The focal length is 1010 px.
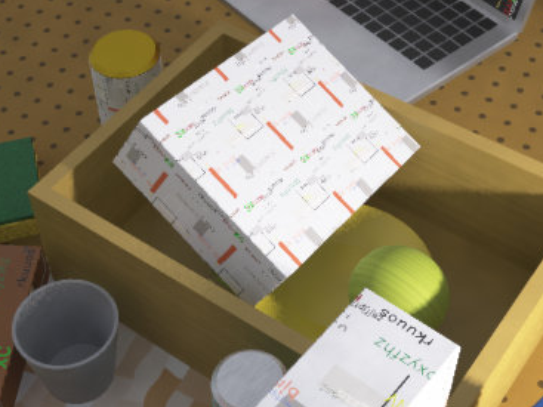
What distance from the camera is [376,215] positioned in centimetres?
91.7

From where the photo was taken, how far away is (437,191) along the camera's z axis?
901 millimetres

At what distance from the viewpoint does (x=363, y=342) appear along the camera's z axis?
53.1 centimetres

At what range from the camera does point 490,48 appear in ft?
3.538

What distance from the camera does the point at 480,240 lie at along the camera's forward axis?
2.985 ft

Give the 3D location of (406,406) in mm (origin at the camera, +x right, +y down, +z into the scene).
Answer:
(67, 101, 507)

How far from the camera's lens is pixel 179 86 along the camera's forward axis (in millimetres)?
910

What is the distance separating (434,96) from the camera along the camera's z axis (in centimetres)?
104.8

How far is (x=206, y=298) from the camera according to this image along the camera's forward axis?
0.740m

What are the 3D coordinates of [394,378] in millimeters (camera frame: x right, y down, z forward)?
(62, 89, 518)

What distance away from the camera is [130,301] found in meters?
0.826
